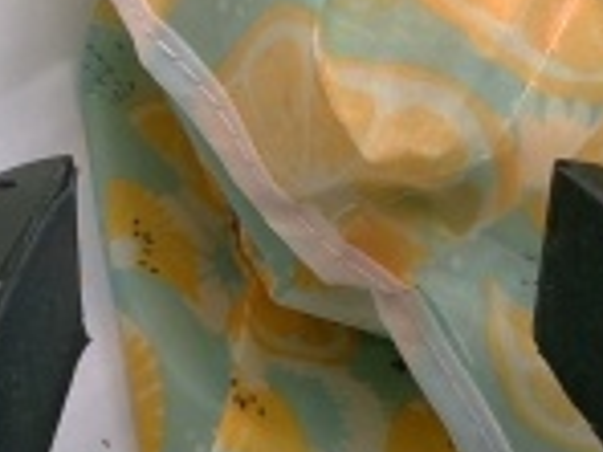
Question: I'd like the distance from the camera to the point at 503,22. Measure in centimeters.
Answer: 11.2 centimeters.

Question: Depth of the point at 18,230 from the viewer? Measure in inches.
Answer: 3.4 inches.

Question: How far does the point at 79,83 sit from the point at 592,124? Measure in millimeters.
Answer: 124 millimeters.

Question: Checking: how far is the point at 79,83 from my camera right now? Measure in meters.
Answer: 0.198 meters.

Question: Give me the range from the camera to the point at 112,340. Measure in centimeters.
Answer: 17.5 centimeters.

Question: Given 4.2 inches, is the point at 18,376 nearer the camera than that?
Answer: Yes.

